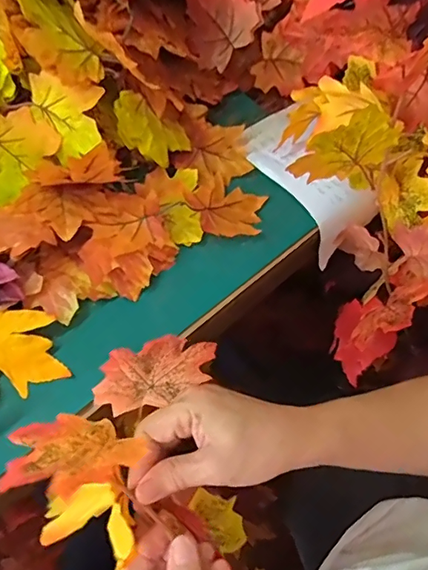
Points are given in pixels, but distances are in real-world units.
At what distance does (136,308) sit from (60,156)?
0.173m

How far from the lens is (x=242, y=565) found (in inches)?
26.89

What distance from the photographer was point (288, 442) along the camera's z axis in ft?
1.001

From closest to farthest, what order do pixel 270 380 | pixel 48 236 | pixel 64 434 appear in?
1. pixel 64 434
2. pixel 48 236
3. pixel 270 380

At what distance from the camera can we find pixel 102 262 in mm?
432

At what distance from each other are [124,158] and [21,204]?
0.390 ft

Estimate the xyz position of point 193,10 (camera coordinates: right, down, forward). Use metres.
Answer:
(-0.020, -0.299, 0.561)

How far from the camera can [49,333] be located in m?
0.424

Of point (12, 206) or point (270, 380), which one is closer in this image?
point (12, 206)

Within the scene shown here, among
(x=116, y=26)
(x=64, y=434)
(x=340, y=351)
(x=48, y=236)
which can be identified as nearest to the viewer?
(x=64, y=434)

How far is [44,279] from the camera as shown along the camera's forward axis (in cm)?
44.8

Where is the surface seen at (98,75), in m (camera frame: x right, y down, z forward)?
(-0.101, -0.185, 0.457)

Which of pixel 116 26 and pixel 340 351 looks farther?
pixel 340 351

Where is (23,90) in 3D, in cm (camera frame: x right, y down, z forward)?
(-17.8, -18.2, 48.8)

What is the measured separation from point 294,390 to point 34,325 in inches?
25.24

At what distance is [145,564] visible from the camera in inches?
11.89

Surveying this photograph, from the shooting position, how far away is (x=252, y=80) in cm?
58.9

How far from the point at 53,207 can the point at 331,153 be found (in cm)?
25.0

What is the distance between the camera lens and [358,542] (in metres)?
0.460

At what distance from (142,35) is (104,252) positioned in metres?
0.229

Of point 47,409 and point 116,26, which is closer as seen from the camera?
point 47,409

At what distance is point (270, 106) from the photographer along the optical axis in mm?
586

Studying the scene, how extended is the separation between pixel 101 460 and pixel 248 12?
0.470 meters
